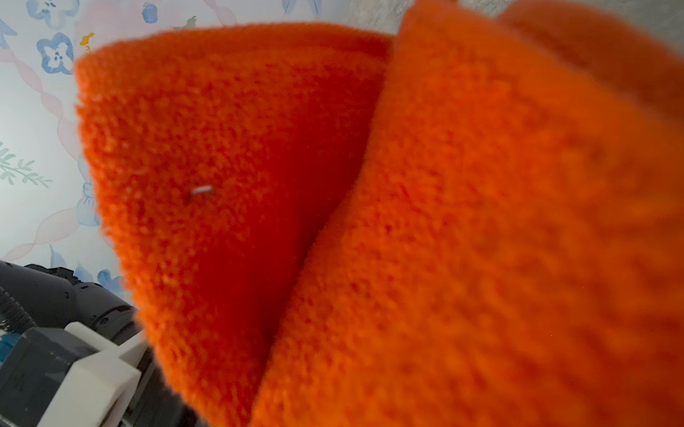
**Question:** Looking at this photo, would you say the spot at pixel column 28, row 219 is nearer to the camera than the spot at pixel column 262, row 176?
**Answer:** no

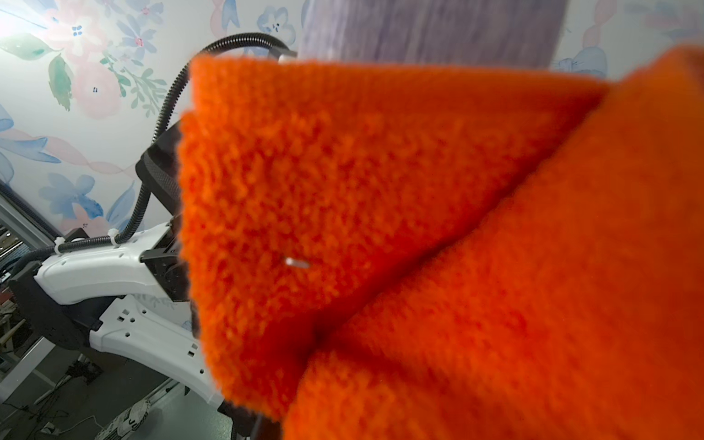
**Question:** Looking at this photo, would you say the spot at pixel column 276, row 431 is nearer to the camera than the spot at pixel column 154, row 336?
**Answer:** yes

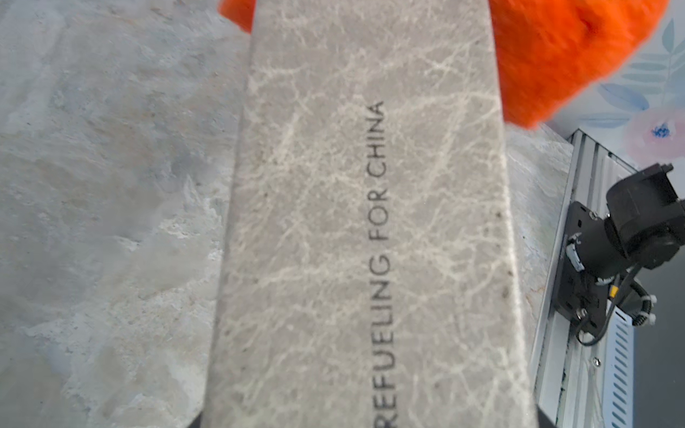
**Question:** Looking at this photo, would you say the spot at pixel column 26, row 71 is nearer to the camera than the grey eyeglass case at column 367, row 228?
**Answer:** no

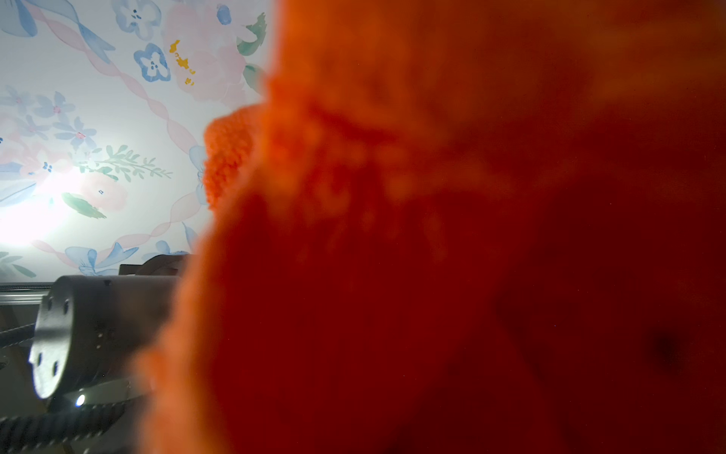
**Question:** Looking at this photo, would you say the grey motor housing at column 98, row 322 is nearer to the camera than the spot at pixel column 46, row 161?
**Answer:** yes

